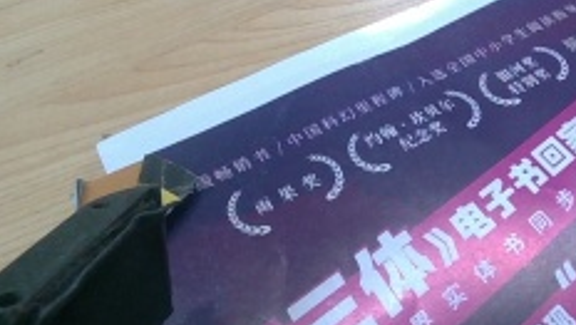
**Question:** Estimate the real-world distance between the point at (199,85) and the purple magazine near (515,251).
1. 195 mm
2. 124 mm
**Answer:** 2. 124 mm

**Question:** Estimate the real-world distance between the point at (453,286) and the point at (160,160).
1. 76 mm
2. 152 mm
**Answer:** 1. 76 mm

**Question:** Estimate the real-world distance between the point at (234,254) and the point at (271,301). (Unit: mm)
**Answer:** 15 mm

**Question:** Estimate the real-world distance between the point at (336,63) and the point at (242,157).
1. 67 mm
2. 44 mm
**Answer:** 2. 44 mm

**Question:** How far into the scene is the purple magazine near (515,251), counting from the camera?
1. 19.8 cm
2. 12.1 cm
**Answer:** 2. 12.1 cm

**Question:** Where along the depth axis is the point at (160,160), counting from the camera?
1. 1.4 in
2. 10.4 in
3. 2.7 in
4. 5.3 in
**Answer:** 4. 5.3 in

